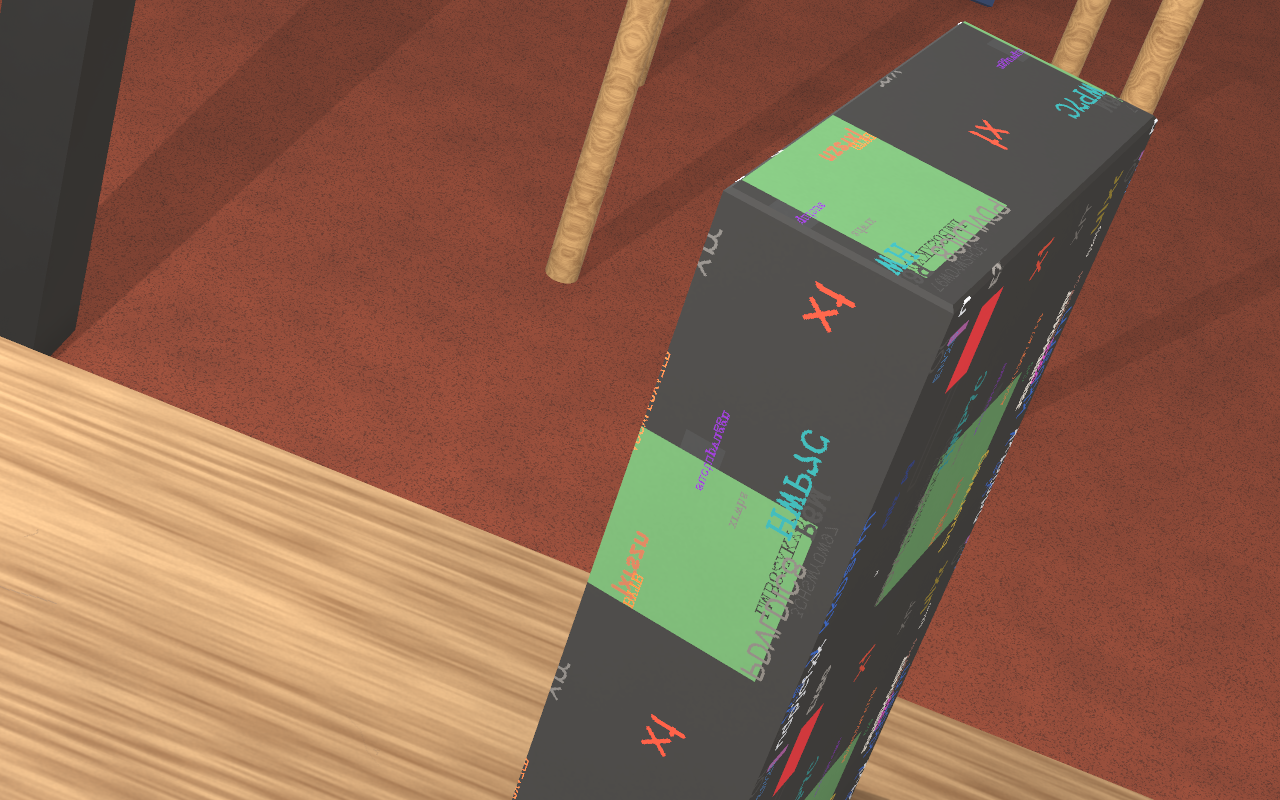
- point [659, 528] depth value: 39.4 cm
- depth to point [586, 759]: 42.1 cm
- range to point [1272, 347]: 229.7 cm
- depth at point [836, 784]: 48.8 cm
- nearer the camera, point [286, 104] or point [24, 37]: Point [24, 37]
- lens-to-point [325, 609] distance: 53.1 cm
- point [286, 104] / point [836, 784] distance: 173.4 cm
